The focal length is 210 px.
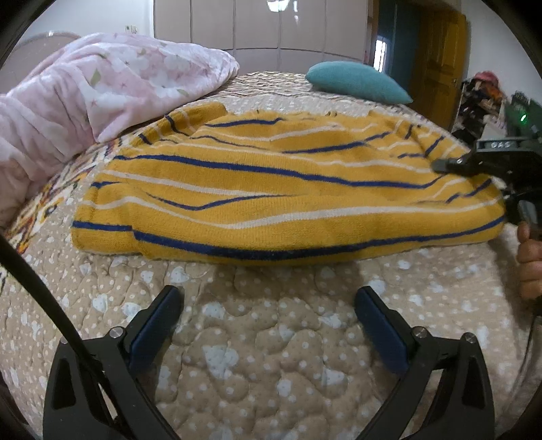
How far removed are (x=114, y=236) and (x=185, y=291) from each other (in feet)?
0.214

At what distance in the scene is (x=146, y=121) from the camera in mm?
386

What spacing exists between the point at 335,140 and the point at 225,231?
0.133m

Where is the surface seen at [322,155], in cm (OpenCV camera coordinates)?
(4.8, -6.3, 17.3)

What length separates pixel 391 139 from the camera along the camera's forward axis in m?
0.196

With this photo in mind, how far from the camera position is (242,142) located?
0.613 ft

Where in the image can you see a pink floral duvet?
[85,102]

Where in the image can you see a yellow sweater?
(278,190)

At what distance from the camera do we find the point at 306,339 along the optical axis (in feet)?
0.298

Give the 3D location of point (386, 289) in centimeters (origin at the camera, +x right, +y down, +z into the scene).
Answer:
(7.2, 3.9, 10.8)

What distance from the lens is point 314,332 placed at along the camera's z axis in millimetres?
94

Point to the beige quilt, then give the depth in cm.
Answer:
(271,354), 8.4 cm

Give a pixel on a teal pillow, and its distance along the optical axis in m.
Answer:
[355,81], 0.581 m

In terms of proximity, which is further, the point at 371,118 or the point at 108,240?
the point at 371,118

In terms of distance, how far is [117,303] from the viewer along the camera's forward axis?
0.309 feet

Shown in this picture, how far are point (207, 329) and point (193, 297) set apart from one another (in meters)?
0.021

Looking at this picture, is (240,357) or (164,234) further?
(164,234)

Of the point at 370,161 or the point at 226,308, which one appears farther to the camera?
the point at 370,161

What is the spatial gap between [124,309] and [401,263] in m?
0.178

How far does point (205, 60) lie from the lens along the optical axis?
1.703 ft

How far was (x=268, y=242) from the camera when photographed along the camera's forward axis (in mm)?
112
